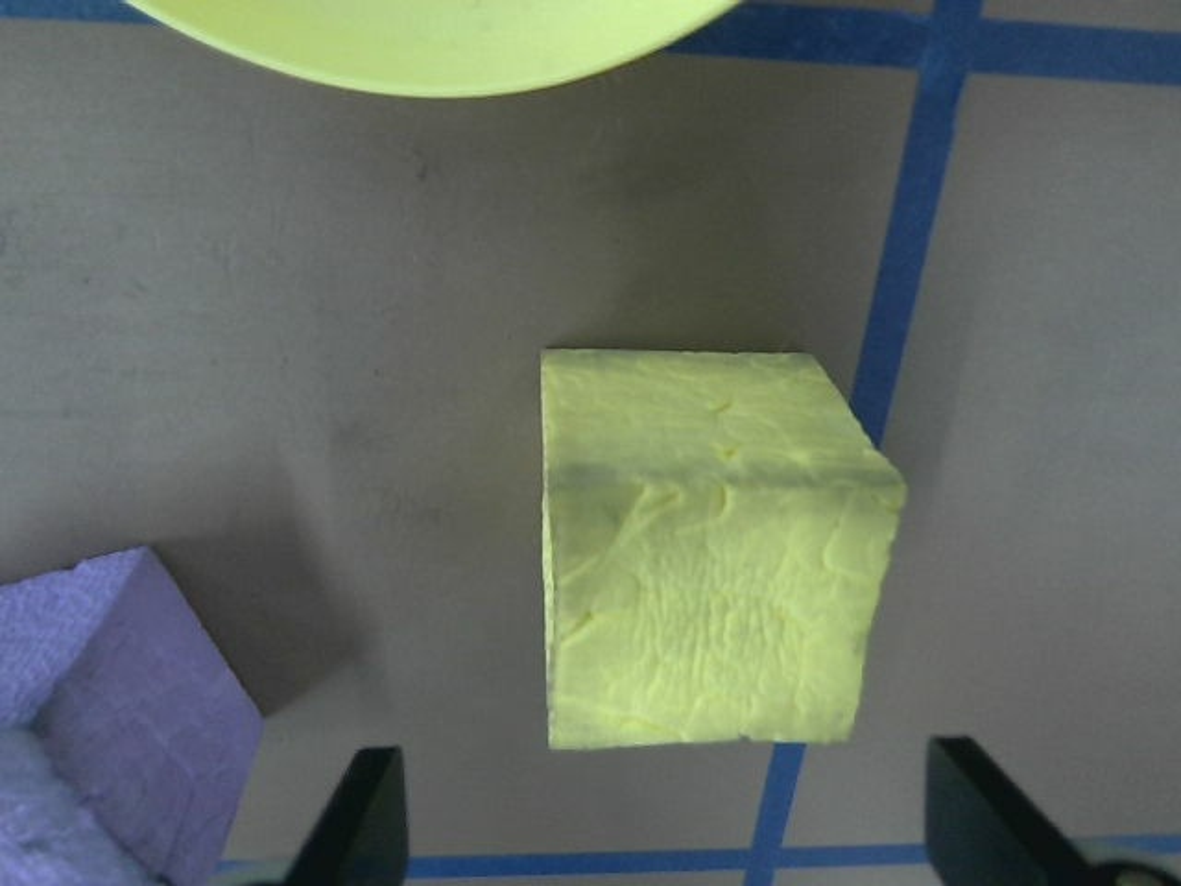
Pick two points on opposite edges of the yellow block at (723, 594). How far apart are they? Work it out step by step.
Physical span ≈ 8.0 cm
Opposite edges: (723, 355), (723, 739)
Span in pixels = 739 - 355 = 384 px
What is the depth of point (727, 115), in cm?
17.3
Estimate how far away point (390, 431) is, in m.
0.198
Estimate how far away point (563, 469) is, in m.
0.144
